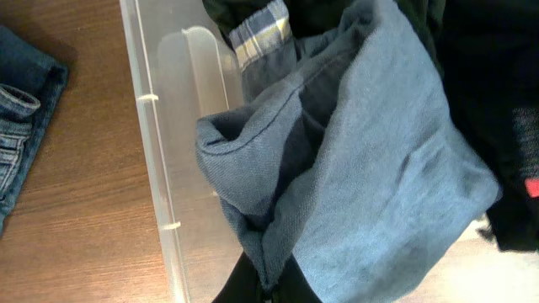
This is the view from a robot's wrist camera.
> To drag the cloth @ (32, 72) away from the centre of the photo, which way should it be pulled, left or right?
Left
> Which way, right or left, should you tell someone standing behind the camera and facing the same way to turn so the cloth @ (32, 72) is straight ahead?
Left
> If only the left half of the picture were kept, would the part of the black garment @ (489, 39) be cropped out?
Yes
